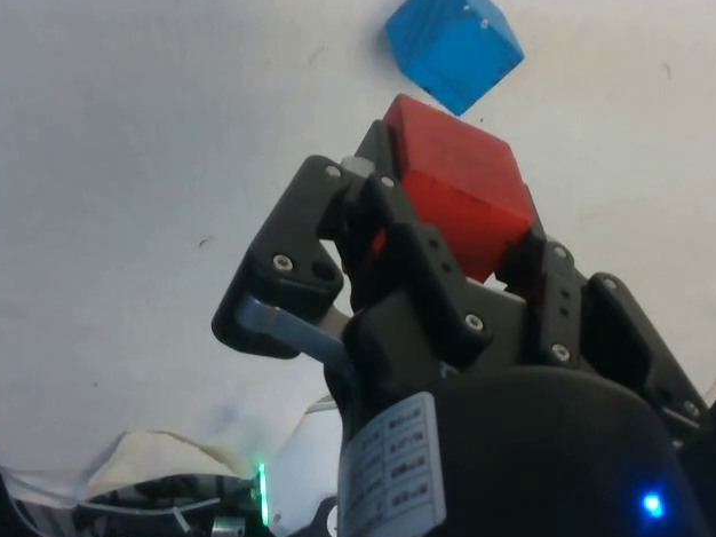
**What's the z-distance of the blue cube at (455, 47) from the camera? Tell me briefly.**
Seen from the camera, the blue cube at (455, 47) lies at a depth of 14.4 inches.

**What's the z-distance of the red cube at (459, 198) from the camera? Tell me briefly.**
Seen from the camera, the red cube at (459, 198) lies at a depth of 8.2 inches.

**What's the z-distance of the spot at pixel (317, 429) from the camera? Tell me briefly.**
Seen from the camera, the spot at pixel (317, 429) lies at a depth of 26.3 inches.

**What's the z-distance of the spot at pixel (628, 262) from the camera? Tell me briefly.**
Seen from the camera, the spot at pixel (628, 262) lies at a depth of 23.6 inches.

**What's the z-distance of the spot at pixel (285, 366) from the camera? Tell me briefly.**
Seen from the camera, the spot at pixel (285, 366) lies at a depth of 25.5 inches.

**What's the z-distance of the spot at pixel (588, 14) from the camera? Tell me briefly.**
Seen from the camera, the spot at pixel (588, 14) lies at a depth of 16.5 inches.

